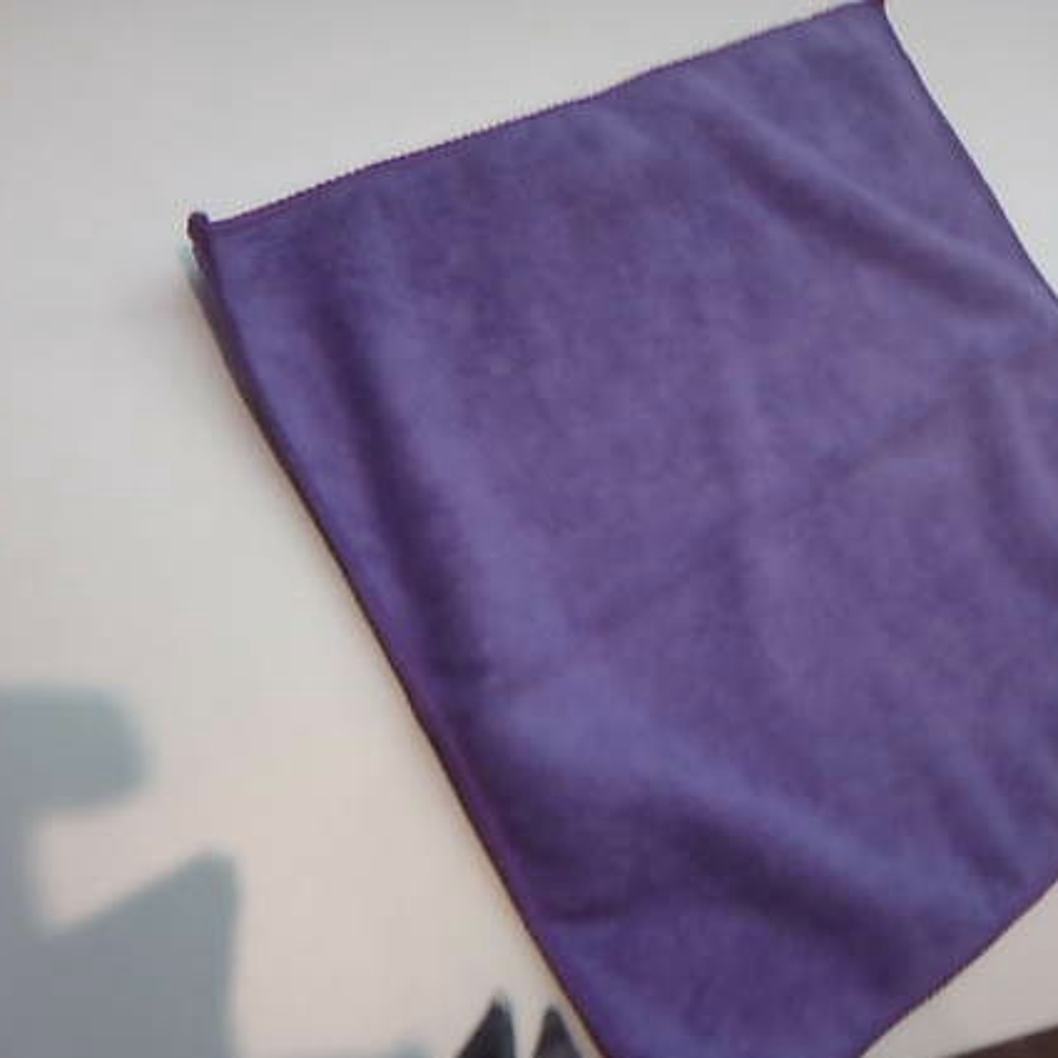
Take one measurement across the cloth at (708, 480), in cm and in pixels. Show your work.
Physical size ≈ 30.5 cm
Endpoints: (480, 132), (1002, 926)
Apparent size = √((1002 - 480)² + (926 - 132)²) = 950 px
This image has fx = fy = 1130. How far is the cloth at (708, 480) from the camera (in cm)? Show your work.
Distance from the camera = focal length · physical size / apparent size = 1130 · 30.5 / 950 = 36.3 cm
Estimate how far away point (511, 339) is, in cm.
34.3
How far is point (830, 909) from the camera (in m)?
0.34
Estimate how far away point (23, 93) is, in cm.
31.7
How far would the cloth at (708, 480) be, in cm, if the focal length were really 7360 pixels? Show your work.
Distance from the camera = focal length · physical size / apparent size = 7360 · 30.5 / 950 = 236.3 cm
